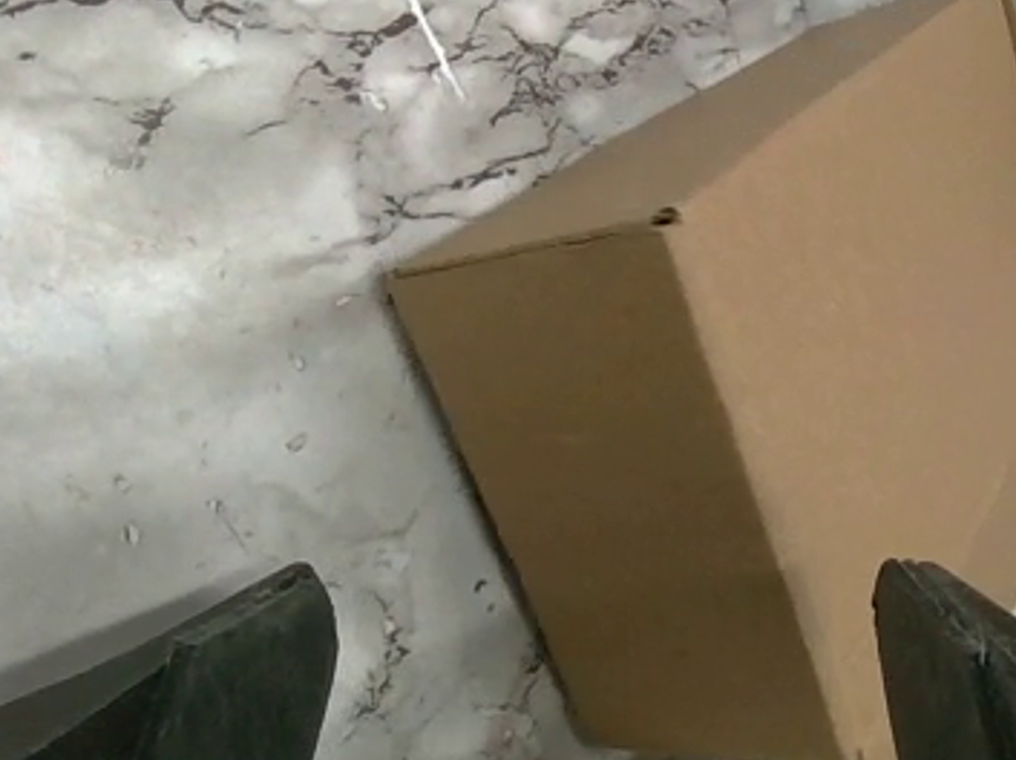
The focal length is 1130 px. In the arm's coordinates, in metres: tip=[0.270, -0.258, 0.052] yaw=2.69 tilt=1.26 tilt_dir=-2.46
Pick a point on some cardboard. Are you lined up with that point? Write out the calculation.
Cardboard: at (752, 358)
Where the gripper would land if lowered vertically: (394, 595)
Error right in the image ≈ 0.013 m
Error up in the image ≈ 0.032 m
Image right, in the arm's axes = (cos(yaw), sin(yaw)) = (cos(2.69), sin(2.69)) = (-0.900, 0.436)
Image up, in the arm's axes = (-sin(yaw), cos(yaw)) = (-0.436, -0.900)
Move = error right · image right + error up · image up = 0.013 · (-0.900, 0.436) + 0.032 · (-0.436, -0.900) = (-0.026, -0.023) m
Target = tip + move = (0.270, -0.258) + (-0.026, -0.023) = (0.244, -0.281) m
Distance to move = √((-0.026)² + (-0.023)²) = 0.035 m
Lined up (within 0.02 m)? 0.035 ≥ 0.02, so no
